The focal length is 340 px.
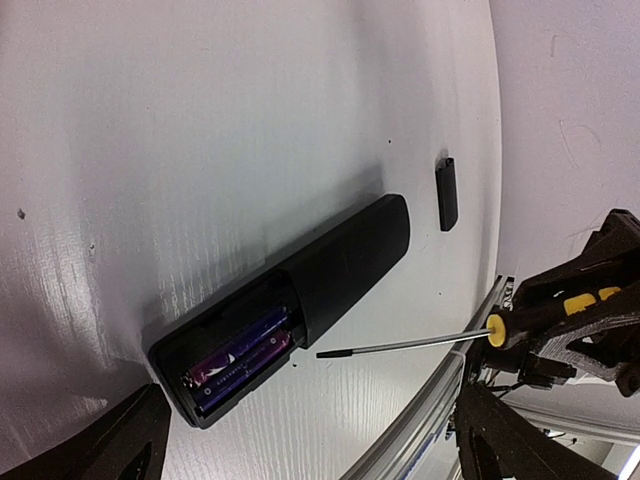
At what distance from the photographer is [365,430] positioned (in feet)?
0.713

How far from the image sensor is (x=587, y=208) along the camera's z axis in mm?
468

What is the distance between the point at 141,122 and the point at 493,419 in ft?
0.407

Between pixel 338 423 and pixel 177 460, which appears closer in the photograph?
pixel 177 460

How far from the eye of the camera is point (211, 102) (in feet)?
0.334

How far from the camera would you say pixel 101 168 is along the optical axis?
0.256ft

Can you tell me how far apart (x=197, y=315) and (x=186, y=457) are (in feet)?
0.194

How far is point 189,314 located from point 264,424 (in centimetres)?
7.0

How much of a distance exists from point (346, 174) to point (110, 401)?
137 millimetres

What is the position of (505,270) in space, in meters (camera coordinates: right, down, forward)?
(0.377, 0.070, 0.586)

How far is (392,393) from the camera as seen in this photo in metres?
0.243

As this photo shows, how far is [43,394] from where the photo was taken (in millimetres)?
66

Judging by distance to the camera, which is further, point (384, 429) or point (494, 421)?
point (384, 429)

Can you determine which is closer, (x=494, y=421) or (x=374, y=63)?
(x=494, y=421)

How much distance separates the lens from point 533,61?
475 millimetres

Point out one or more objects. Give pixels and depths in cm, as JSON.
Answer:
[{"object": "remote", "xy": [330, 260], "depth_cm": 13.9}]

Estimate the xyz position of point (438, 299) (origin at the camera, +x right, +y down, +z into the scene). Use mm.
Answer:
(118, 60, 298)

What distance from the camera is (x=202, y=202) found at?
4.11 inches
